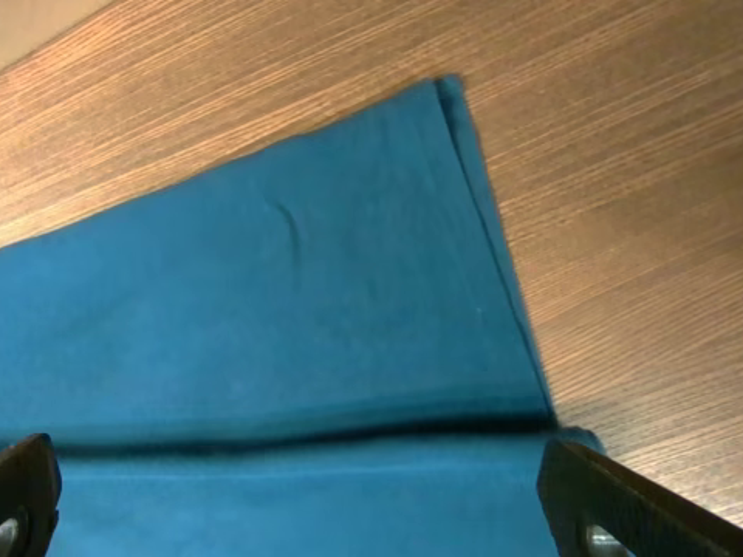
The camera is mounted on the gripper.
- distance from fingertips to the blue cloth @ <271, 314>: 248 millimetres.
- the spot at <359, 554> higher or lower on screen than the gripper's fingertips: Lower.
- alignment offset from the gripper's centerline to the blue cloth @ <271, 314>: Left 27 millimetres / down 94 millimetres.
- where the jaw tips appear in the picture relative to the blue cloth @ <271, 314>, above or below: Below.
